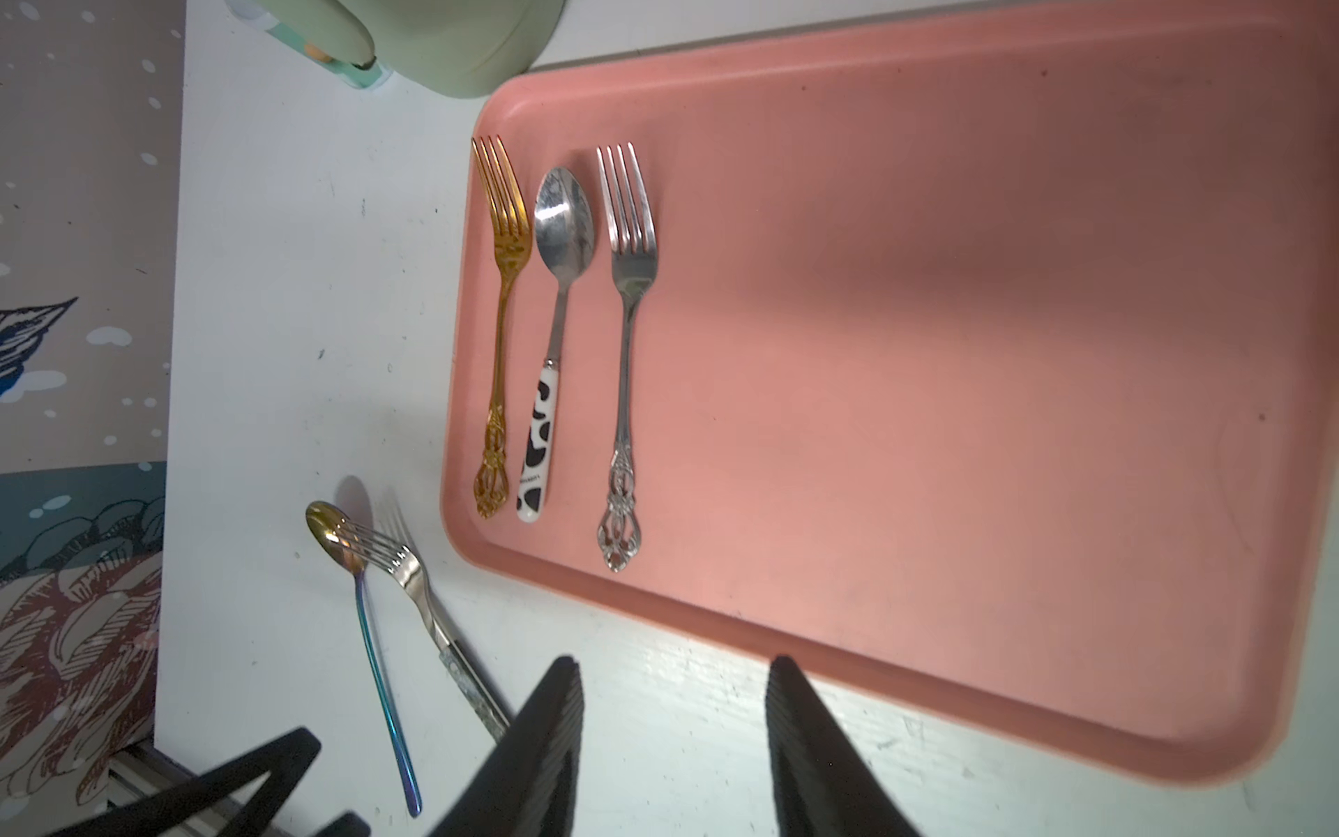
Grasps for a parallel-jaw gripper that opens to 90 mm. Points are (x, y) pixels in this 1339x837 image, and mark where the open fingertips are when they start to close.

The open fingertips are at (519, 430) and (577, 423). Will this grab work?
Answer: Yes

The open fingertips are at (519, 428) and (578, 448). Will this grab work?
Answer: Yes

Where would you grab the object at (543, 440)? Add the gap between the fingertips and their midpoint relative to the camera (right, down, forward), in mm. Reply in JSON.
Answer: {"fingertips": [[524, 422], [573, 431]], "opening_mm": 34, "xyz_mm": [-71, 7, 273]}

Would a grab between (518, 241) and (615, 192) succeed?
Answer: Yes

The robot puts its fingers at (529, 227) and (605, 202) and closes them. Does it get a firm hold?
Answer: Yes

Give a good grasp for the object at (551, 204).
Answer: [[525, 244], [612, 211]]

